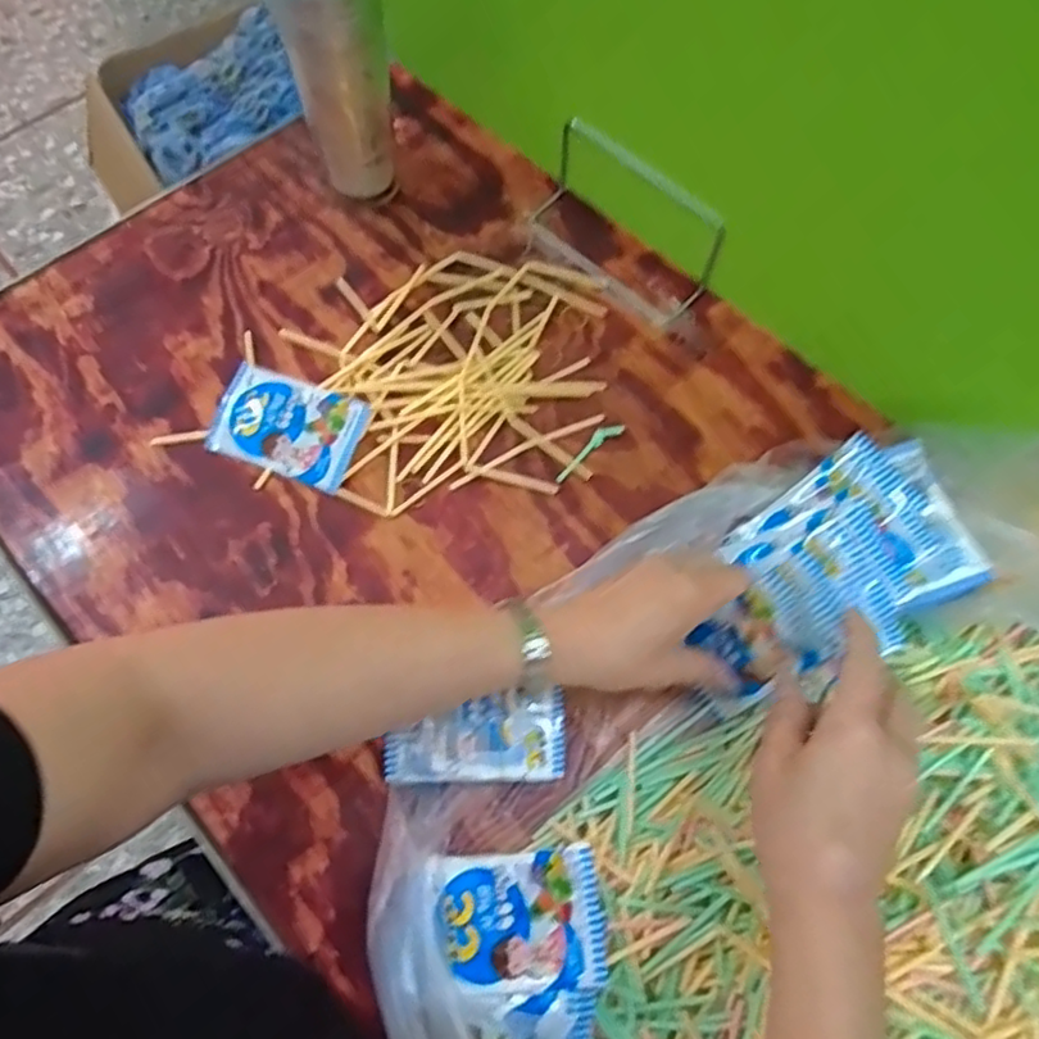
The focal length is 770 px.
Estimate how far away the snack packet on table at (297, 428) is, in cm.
55.1
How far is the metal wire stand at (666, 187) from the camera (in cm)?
58.7
